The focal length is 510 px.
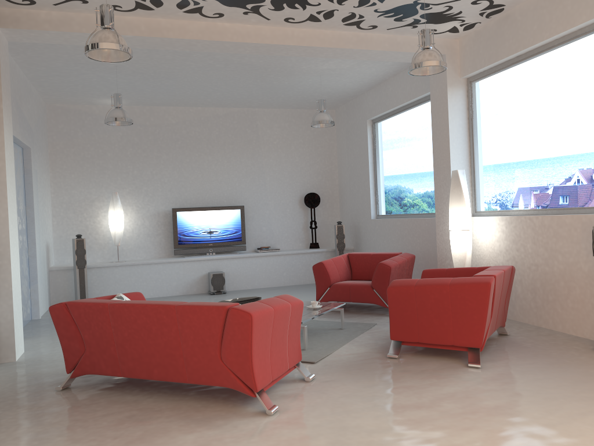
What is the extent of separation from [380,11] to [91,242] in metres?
6.50

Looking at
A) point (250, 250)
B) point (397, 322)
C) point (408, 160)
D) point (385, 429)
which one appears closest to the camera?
point (385, 429)

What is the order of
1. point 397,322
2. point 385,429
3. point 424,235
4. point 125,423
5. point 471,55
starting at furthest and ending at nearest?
point 424,235 > point 471,55 > point 397,322 > point 125,423 > point 385,429

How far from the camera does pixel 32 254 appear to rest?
7432mm

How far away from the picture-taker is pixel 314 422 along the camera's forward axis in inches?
128

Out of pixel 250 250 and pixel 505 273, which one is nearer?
pixel 505 273

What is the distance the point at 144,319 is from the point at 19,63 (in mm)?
4938

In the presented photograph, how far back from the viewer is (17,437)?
10.6 feet

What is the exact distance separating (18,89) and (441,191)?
581 centimetres

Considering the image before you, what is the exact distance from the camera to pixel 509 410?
10.9ft

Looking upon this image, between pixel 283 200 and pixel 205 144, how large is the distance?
1.88m

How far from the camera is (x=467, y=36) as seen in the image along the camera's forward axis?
21.3ft

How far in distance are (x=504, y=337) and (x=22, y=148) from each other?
6.77 meters

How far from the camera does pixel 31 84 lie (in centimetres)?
781

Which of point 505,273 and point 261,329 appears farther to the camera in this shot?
point 505,273

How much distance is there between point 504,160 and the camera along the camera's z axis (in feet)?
20.2

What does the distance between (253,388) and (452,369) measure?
5.71ft

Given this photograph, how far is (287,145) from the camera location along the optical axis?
34.3 ft

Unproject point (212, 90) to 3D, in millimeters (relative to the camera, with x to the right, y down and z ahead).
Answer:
(-1423, -2235, 8674)

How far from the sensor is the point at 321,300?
22.9ft

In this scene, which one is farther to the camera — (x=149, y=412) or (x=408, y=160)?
(x=408, y=160)

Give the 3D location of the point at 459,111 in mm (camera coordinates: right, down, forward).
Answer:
(2110, -1448, 6671)

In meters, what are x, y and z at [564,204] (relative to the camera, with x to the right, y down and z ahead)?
(2.77, -0.19, 5.32)
